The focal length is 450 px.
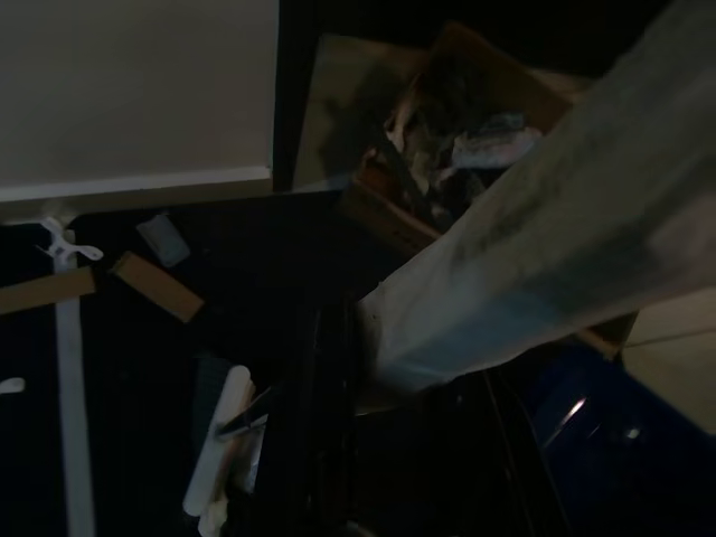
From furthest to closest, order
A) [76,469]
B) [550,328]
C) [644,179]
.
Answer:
1. [76,469]
2. [550,328]
3. [644,179]

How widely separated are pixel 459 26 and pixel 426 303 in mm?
566

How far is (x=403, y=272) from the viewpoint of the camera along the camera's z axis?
0.083 metres

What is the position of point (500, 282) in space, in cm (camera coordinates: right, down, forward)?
(2.0, 0.2, 6.3)

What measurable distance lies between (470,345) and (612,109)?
0.036 meters

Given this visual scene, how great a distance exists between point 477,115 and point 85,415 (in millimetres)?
639

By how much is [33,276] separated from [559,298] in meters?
0.690

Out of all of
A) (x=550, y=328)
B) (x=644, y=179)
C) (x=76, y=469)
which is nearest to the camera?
(x=644, y=179)

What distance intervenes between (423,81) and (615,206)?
1.958 ft

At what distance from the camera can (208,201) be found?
0.611 meters

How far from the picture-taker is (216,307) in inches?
23.67

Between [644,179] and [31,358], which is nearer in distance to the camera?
[644,179]

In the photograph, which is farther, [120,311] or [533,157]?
[120,311]

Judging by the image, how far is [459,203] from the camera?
572mm

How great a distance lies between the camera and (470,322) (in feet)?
0.217

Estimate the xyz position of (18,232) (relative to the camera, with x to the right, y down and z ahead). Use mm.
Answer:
(-452, -49, 583)

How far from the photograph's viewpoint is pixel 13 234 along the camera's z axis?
58.2 centimetres

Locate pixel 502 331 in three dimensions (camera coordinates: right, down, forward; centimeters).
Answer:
(2.1, 0.9, 6.6)

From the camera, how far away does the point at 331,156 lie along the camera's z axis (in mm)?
648

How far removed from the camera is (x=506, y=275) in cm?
6.2

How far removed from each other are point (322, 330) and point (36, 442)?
0.633 m

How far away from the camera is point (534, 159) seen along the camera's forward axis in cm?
6.3

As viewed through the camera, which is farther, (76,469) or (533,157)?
(76,469)
